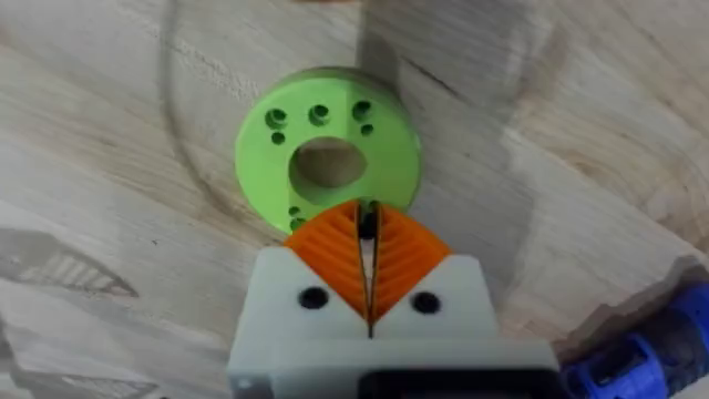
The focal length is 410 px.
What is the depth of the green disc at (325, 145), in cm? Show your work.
Real size ≈ 8.3 cm
Endpoints: (235, 164), (412, 128)
Size in pixels = √((412 - 235)² + (164 - 128)²) = 181 px
Distance = focal length × real size / size in pixels = 410 × 8.3 / 181 = 18.8 cm
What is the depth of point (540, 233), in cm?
23.0
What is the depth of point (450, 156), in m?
0.206
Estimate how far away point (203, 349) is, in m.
0.289
